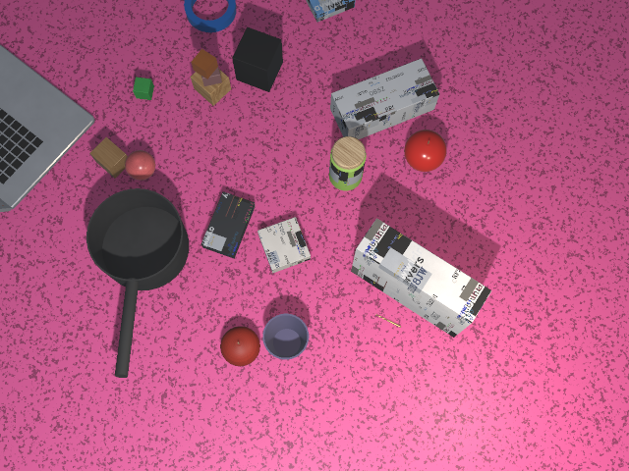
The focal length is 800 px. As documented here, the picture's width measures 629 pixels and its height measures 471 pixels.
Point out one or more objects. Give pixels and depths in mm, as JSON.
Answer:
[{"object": "ball", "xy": [140, 165], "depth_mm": 1480}, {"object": "box", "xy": [228, 225], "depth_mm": 1478}]

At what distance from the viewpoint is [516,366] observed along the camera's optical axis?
143.9 centimetres

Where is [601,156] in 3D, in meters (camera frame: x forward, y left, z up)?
(1.550, -0.560, 0.154)

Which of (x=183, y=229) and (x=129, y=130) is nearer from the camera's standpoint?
(x=183, y=229)

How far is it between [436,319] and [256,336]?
0.321 m

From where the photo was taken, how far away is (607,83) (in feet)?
5.221

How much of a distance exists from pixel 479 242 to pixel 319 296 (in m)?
0.318

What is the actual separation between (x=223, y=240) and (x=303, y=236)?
0.147 metres

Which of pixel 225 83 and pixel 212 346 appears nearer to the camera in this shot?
pixel 212 346

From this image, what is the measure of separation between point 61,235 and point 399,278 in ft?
2.123

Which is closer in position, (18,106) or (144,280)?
(144,280)

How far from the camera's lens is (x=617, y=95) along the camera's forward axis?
5.199 ft

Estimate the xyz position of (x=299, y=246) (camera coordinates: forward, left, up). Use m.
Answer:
(1.466, 0.028, -0.021)

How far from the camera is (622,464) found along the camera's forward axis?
1.394 meters

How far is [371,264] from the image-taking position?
53.05 inches

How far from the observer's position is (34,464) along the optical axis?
1.387 metres

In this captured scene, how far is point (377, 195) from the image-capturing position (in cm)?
152.5

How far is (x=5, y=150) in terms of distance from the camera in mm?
1530
